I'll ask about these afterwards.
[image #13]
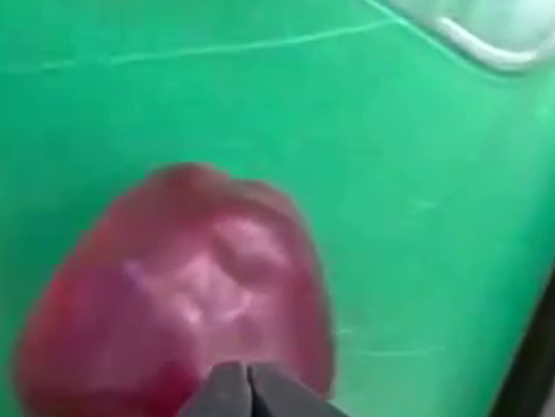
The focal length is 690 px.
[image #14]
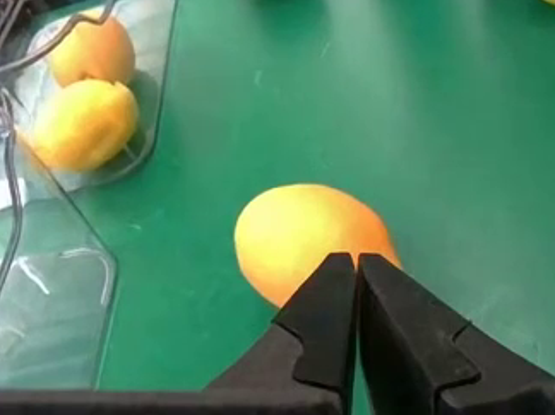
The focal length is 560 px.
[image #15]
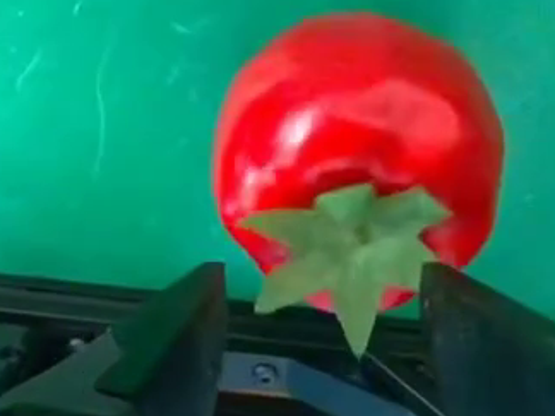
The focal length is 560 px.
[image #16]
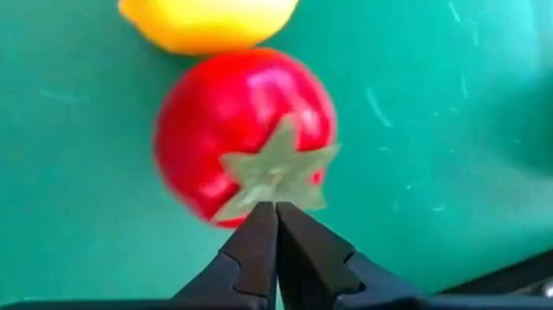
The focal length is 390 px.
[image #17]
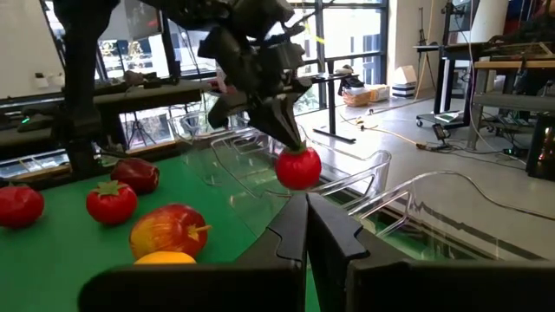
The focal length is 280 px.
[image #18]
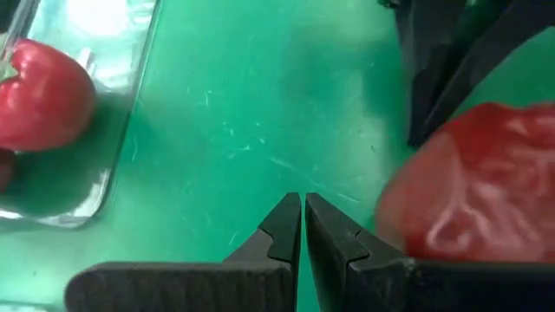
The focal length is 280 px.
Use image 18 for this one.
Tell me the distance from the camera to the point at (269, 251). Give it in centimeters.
6.2
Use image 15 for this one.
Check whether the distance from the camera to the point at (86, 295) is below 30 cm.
Yes
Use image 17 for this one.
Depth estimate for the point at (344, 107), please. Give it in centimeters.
511.1
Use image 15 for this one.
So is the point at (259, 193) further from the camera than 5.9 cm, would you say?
Yes
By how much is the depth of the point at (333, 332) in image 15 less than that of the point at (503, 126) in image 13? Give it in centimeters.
3.1
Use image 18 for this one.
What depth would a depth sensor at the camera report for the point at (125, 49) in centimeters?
22.0
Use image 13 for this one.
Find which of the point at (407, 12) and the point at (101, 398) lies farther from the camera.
point at (407, 12)
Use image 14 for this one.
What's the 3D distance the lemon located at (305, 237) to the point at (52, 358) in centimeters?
16.3
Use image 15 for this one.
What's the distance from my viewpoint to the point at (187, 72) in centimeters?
16.3
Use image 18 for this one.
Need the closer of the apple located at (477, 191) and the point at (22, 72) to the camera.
apple located at (477, 191)
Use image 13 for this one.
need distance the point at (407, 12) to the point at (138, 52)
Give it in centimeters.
8.2
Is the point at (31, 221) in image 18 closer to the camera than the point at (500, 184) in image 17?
Yes
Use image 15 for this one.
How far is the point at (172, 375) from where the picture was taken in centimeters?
6.8
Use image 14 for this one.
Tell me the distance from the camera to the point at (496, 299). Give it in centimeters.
23.8
